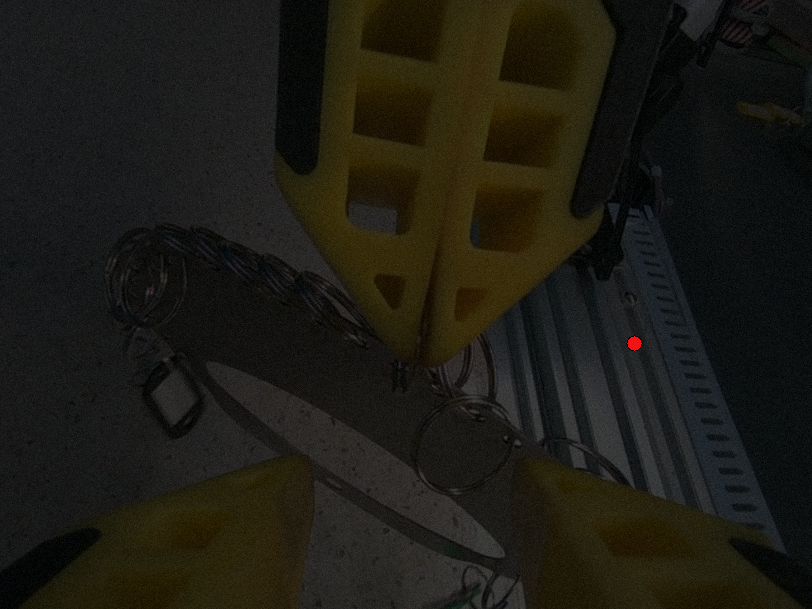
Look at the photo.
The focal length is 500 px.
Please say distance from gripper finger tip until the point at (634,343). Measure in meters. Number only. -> 0.308
